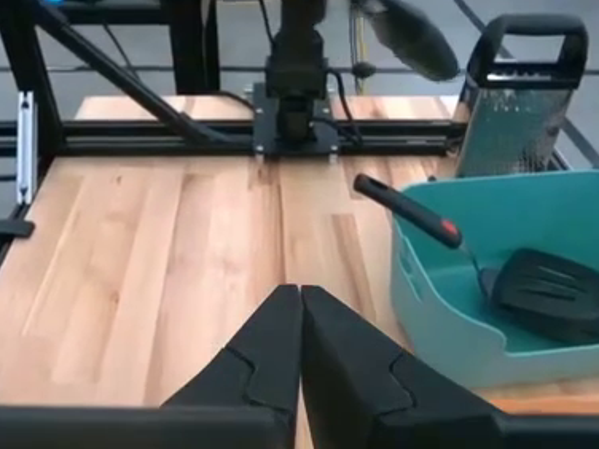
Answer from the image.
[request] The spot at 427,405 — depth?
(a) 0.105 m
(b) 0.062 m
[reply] b
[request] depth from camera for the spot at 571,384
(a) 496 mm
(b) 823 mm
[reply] a
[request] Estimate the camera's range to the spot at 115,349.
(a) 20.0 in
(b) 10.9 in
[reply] a
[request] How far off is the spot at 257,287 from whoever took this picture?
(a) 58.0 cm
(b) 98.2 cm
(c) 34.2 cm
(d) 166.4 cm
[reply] a
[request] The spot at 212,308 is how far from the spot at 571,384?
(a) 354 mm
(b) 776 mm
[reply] a
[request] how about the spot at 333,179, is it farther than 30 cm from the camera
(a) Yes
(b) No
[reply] a
